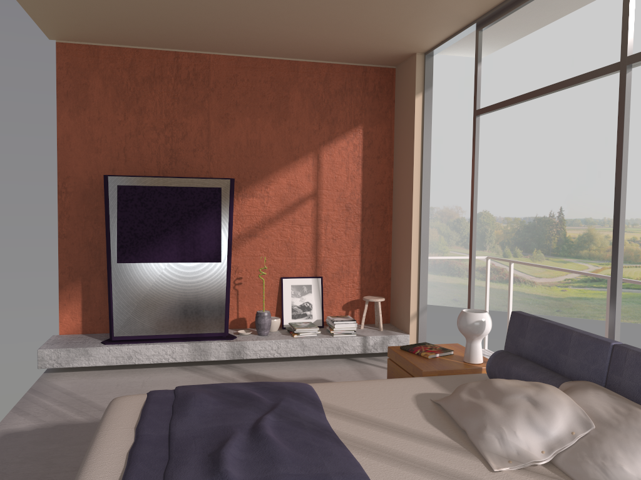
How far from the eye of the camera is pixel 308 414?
104 inches

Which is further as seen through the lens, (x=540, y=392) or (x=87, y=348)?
(x=87, y=348)

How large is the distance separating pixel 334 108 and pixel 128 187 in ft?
7.63

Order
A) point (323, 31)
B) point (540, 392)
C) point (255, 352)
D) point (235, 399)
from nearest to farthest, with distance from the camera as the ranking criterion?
point (540, 392) → point (235, 399) → point (323, 31) → point (255, 352)

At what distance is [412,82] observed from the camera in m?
5.72

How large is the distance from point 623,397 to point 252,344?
3650 mm

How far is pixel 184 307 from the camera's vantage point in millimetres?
5331

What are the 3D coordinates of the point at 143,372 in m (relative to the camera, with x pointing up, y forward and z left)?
(-1.25, 5.22, 1.66)

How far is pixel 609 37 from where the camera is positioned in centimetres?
1968

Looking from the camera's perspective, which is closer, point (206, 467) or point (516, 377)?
point (206, 467)

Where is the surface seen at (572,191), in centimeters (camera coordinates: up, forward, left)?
(178, 2042, -927)

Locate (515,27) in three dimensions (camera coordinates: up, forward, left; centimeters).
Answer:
(184, 480, -169)

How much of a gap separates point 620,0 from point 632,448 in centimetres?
2185

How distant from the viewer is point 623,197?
3.08m

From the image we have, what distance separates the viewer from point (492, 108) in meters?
4.46

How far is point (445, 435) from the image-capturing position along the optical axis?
245 cm

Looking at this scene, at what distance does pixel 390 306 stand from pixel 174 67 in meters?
3.46

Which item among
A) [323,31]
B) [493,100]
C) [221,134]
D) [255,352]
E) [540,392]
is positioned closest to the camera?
[540,392]

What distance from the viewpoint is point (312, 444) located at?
2.29 metres

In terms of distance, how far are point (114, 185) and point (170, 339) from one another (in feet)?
5.10

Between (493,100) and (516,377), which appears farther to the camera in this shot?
(493,100)

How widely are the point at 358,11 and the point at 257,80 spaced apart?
1.68 metres

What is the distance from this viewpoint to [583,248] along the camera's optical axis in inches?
801
